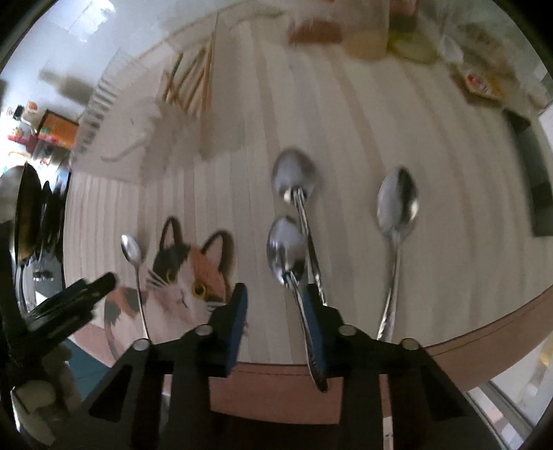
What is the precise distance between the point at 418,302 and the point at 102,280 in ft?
0.89

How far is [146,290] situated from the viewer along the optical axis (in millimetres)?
209

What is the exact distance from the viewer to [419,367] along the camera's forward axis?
0.169 ft

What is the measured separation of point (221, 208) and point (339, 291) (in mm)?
124

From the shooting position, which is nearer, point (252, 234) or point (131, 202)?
point (252, 234)

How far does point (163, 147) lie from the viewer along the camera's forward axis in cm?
15.6

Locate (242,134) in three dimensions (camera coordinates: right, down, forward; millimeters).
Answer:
(-31, -96, 187)

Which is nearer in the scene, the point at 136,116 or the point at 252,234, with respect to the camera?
the point at 136,116

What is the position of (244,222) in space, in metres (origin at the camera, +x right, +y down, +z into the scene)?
(-0.026, -0.011, 0.180)

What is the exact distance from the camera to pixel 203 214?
192mm

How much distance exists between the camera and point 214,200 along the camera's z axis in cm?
19.0

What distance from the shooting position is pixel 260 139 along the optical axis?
18.2 centimetres

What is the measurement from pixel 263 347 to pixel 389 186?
16.4 cm

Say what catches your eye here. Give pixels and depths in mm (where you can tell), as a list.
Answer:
- larger spoon [397, 207]: 137 mm
- dark phone-like slab [533, 187]
- clear tray [114, 103]

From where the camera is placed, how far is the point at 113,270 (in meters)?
0.23

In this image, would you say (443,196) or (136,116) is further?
(443,196)

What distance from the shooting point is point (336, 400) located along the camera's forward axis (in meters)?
0.14

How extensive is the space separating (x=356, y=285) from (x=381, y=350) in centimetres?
8.7
